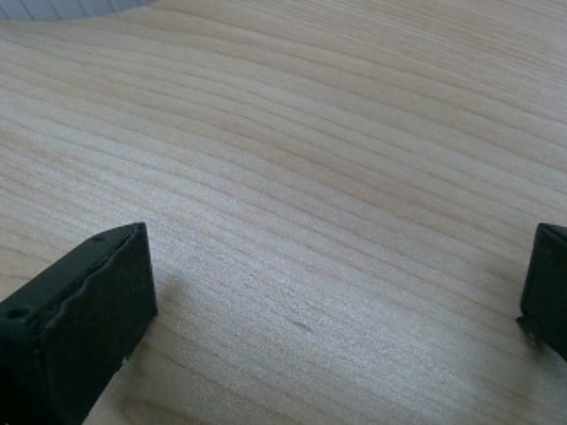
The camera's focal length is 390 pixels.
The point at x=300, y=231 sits 10 centimetres from the camera.
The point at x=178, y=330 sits 9 centimetres from the camera.
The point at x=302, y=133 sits 12 centimetres from the camera.
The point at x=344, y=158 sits 11 centimetres from the camera.
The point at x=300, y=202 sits 11 centimetres from the camera.
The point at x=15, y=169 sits 12 centimetres from the camera.
